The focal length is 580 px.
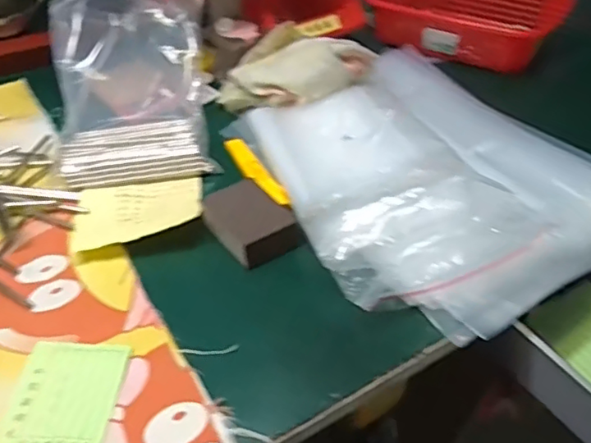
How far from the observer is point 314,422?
350 millimetres

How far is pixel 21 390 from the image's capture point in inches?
14.11

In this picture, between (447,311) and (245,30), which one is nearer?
(447,311)

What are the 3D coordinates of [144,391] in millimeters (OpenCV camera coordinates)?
(-95, 108, 359)

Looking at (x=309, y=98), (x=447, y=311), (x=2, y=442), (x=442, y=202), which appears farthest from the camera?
(x=309, y=98)

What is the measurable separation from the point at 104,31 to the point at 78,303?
31.3cm

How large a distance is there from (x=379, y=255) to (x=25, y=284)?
266mm

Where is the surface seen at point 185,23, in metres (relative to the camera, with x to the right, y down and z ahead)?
(-0.113, -0.204, 0.607)

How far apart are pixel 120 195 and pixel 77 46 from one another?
19.1 centimetres

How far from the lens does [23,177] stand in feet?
1.735

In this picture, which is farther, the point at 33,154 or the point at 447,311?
the point at 33,154

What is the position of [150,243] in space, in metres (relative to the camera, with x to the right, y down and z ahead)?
(-0.115, 0.017, 0.456)

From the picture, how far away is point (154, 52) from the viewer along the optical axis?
0.606m

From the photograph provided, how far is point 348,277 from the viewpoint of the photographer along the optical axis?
0.414m

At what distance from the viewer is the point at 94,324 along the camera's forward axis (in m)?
0.402

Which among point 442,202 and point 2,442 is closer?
point 2,442

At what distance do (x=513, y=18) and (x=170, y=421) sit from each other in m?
0.562

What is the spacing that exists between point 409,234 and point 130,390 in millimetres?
228

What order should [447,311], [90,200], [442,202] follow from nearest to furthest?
[447,311]
[442,202]
[90,200]

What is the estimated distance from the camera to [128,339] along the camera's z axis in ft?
1.284

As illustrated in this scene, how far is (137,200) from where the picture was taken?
0.500 meters

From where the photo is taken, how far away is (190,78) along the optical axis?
599 mm

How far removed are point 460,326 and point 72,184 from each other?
13.79 inches
